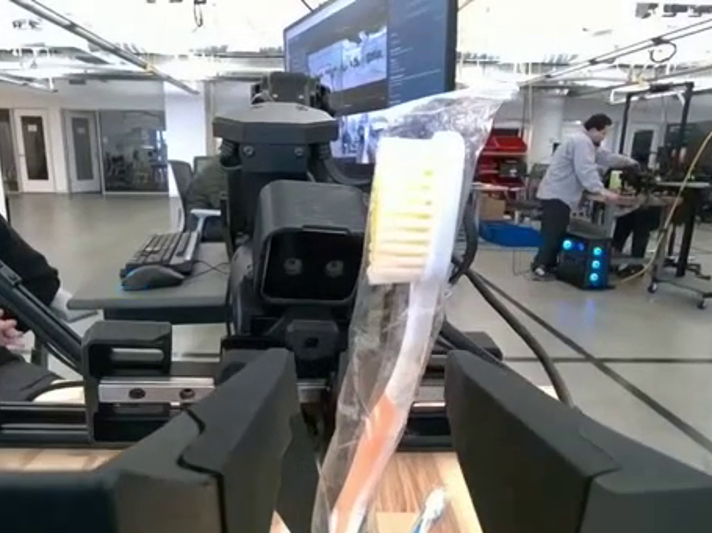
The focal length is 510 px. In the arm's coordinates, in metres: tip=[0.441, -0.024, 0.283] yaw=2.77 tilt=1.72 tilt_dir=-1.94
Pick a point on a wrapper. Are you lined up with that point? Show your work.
Wrapper: pixel (384, 329)
Where the gripper would land if lowered straight down: (368, 369)
Offset right in the picture: about 0.005 m
Offset up in the picture: about 0.014 m
Picture right, in the arm's axes = (cos(yaw), sin(yaw)) = (cos(2.77), sin(2.77)) = (-0.932, 0.363)
Picture up, in the arm's axes = (-sin(yaw), cos(yaw)) = (-0.363, -0.932)
Move = offset right * picture right + offset up * picture up = 0.005 * (-0.932, 0.363) + 0.014 * (-0.363, -0.932) = (-0.010, -0.011) m
Goal = tip + move = (0.441, -0.024) + (-0.010, -0.011) = (0.431, -0.035) m
Distance to move = sqrt((-0.010)^2 + (-0.011)^2) = 0.015 m
Lined up (within 0.02 m)? 0.015 < 0.02, so yes
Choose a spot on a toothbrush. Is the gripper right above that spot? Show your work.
Toothbrush: pixel (432, 513)
Where the gripper would land if lowered straight down: (368, 369)
Offset right in the picture: about 0.104 m
Offset up in the picture: about 0.333 m (as if seen from straight overhead; perspective puts the point's pixel below the landing spot)
Picture right, in the arm's axes = (cos(yaw), sin(yaw)) = (cos(2.77), sin(2.77)) = (-0.932, 0.363)
Picture up, in the arm's axes = (-sin(yaw), cos(yaw)) = (-0.363, -0.932)
Move = offset right * picture right + offset up * picture up = 0.104 * (-0.932, 0.363) + 0.333 * (-0.363, -0.932) = (-0.218, -0.273) m
Goal = tip + move = (0.441, -0.024) + (-0.218, -0.273) = (0.223, -0.297) m
Distance to move = sqrt((-0.218)^2 + (-0.273)^2) = 0.349 m
Lined up (within 0.02 m)? 0.349 >= 0.02, so no
